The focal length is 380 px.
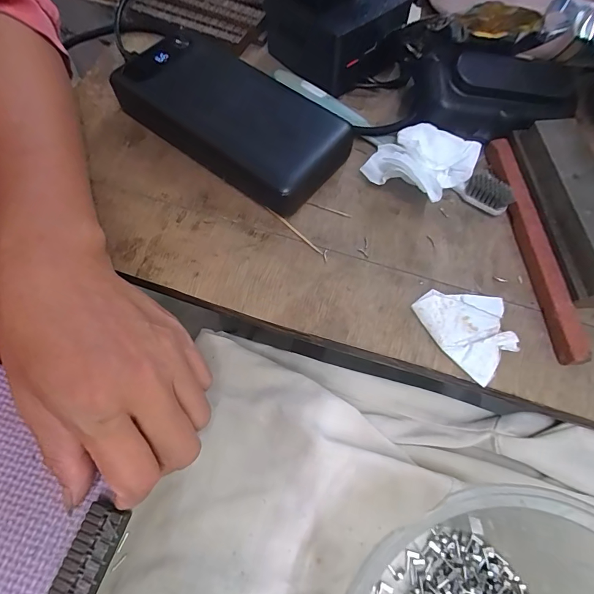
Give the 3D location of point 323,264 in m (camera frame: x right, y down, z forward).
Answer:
(0.015, -0.019, 0.221)

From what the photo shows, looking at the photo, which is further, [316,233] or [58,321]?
[316,233]

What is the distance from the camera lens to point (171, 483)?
0.199 meters

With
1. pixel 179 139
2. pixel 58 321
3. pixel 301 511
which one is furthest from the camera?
pixel 179 139

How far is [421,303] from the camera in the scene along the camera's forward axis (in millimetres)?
207

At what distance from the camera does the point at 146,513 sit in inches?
7.56

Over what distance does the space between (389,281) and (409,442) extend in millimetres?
91

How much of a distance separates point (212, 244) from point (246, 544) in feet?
0.533

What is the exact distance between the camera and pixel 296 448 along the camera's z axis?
193mm

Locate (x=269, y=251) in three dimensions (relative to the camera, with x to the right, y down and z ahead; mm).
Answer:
(-17, -27, 226)

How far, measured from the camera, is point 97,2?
397 mm

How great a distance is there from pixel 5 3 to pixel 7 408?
23.3 centimetres

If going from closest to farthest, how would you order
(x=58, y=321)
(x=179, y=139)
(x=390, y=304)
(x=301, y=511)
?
1. (x=58, y=321)
2. (x=301, y=511)
3. (x=390, y=304)
4. (x=179, y=139)

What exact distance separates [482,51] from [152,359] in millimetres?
256

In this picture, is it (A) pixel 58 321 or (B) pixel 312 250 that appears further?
(B) pixel 312 250

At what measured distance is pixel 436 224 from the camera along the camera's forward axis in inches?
9.15

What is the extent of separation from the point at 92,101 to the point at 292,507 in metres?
0.299

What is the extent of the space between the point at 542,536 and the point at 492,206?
18.0cm

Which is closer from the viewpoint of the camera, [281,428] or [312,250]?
[281,428]

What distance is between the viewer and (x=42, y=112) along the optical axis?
21.8 cm

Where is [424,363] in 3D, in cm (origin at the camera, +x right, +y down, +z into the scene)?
(6.7, 3.5, 19.9)

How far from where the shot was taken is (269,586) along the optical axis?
0.582ft

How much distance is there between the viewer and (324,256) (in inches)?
8.79
